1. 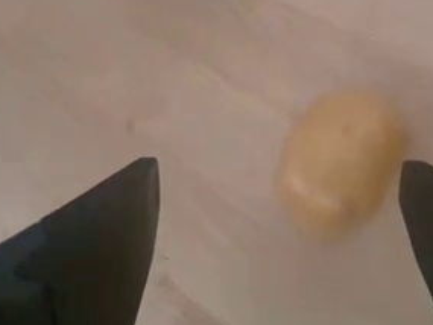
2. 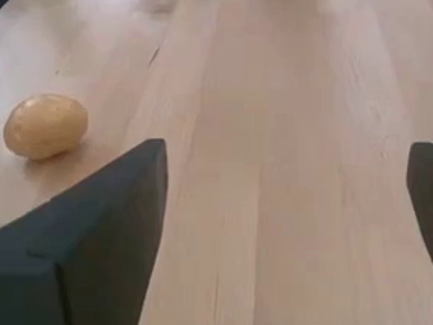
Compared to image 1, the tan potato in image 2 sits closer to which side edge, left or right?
Left
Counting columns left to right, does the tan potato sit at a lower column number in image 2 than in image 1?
Yes
